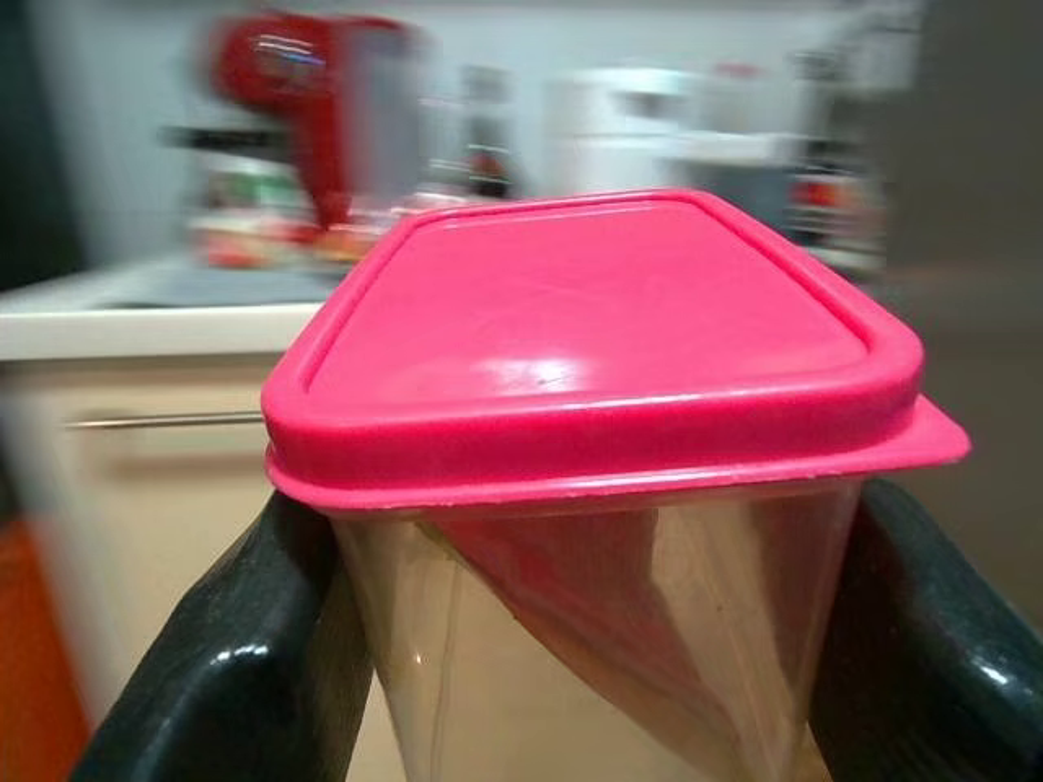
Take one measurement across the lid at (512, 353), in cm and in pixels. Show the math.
Real size: about 6.3 cm
Opposite edges: (273, 374), (896, 320)
Size in pixels = sqrt((896 - 273)^2 + (374 - 320)^2) = 625 px
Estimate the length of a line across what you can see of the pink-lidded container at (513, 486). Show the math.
Real size: about 5.6 cm
Opposite edges: (277, 486), (858, 486)
Size in pixels = 858 - 277 = 581 px
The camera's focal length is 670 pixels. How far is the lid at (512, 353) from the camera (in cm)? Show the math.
Distance = focal length * real size / size in pixels = 670 * 6.3 / 625 = 6.8 cm
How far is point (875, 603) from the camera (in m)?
0.07
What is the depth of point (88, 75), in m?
0.95
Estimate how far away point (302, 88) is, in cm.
81.4
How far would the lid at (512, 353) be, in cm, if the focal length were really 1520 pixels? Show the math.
Distance = focal length * real size / size in pixels = 1520 * 6.3 / 625 = 15.3 cm
